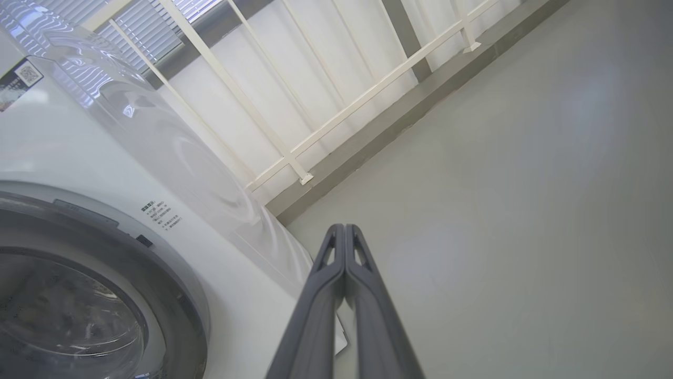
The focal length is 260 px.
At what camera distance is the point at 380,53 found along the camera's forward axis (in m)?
1.161

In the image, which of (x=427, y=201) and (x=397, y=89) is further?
(x=397, y=89)

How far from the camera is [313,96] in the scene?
3.781ft

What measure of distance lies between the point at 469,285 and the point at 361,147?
2.548 feet

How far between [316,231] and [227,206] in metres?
0.529

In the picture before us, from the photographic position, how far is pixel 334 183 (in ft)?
3.853

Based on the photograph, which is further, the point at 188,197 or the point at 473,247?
the point at 473,247

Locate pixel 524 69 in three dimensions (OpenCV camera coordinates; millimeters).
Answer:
(768, -477, 1018)

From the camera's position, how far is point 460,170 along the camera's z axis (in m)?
0.801

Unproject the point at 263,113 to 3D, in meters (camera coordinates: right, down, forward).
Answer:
(-0.309, -0.318, 1.117)

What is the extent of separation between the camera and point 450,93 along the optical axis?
120.9cm

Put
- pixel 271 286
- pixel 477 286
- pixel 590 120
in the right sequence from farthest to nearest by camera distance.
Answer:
pixel 590 120
pixel 477 286
pixel 271 286

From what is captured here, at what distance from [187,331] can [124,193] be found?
20.4 cm

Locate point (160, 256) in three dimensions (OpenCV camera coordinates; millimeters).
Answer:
(-224, 89, 329)

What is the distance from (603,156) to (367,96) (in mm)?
844

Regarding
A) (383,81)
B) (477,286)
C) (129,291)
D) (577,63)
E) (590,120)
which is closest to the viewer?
(129,291)

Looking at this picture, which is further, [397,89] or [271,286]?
[397,89]

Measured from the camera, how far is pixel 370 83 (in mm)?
1202

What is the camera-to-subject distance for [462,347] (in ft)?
1.458

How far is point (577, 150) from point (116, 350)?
1.051 meters

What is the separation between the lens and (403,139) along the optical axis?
1178 millimetres

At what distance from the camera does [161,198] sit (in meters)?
0.335

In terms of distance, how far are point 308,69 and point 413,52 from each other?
0.491 meters
